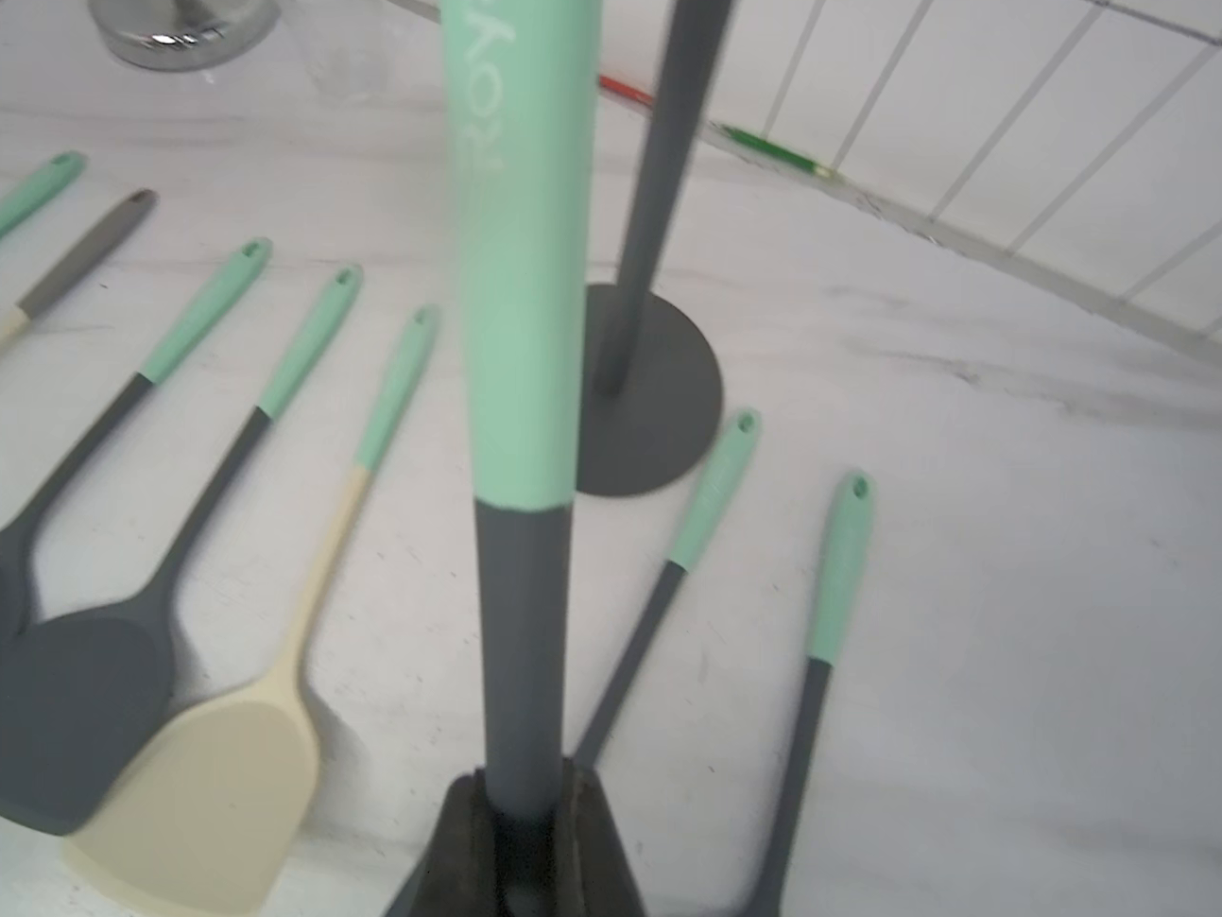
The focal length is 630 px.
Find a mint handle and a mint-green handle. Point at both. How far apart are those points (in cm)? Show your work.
Mint handle: at (738, 437), depth ≈ 38.0 cm
Mint-green handle: at (51, 177), depth ≈ 45.5 cm
Difference across the image ≈ 49.9 cm
Depth difference = 45.5 - 38.0 = 7.5 cm
Distance = √(difference across the image² + depth difference²) = √(49.9² + 7.5²) = 50.5 cm
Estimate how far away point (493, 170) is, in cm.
6.3
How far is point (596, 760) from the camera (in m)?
0.313
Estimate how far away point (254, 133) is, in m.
0.479
